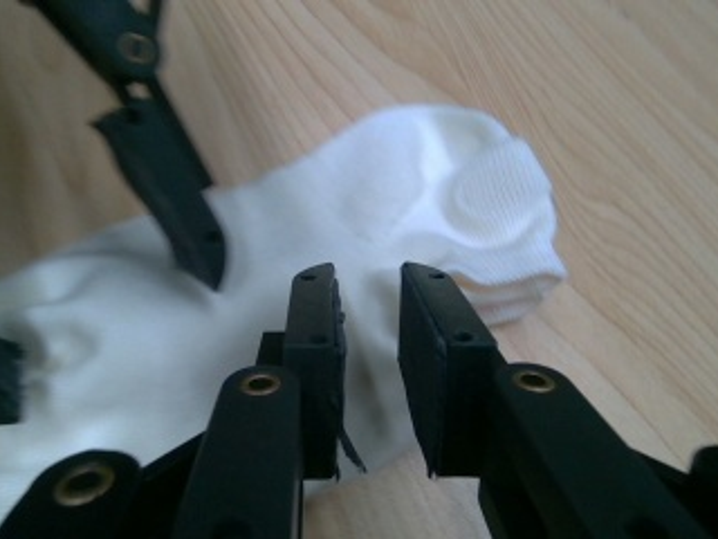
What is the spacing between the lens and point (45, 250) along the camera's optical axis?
120 mm

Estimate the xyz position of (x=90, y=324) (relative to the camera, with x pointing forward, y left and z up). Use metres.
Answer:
(0.087, 0.050, -0.010)

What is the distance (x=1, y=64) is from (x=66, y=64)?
0.062 feet

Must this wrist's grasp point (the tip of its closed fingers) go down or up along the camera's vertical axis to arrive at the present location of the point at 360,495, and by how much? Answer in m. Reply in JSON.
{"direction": "down", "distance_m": 0.044}

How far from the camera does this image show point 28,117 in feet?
0.451

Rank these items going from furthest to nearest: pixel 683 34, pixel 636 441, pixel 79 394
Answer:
pixel 683 34 > pixel 636 441 > pixel 79 394

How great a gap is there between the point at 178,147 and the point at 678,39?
0.231 meters

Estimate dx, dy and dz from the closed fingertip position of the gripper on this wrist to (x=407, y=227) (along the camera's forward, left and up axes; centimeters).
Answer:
(0.5, -1.0, 1.6)

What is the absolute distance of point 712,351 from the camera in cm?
14.8

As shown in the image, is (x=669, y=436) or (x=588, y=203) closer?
(x=669, y=436)

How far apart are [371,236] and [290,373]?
0.056 meters

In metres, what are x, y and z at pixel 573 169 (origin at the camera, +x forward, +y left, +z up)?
(0.172, -0.073, 0.034)

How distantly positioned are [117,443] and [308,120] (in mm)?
112

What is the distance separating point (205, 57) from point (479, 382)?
14.5cm

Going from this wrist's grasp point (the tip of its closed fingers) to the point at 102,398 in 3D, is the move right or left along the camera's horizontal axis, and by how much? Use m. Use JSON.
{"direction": "left", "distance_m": 0.047}

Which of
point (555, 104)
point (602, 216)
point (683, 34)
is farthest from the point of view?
point (683, 34)

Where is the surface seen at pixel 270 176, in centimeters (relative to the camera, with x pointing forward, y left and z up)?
(14.4, 2.7, 2.8)

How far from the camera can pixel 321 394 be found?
67mm

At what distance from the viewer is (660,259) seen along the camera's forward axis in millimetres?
160

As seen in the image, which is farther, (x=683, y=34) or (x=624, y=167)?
(x=683, y=34)

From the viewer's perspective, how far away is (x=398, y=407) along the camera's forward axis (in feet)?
0.332

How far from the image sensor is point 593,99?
0.191m

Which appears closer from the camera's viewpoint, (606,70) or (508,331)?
(508,331)

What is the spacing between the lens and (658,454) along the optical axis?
129 millimetres

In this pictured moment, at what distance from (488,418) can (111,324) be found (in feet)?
0.220

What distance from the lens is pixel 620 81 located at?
0.200 meters

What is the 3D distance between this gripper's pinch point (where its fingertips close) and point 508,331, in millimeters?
47
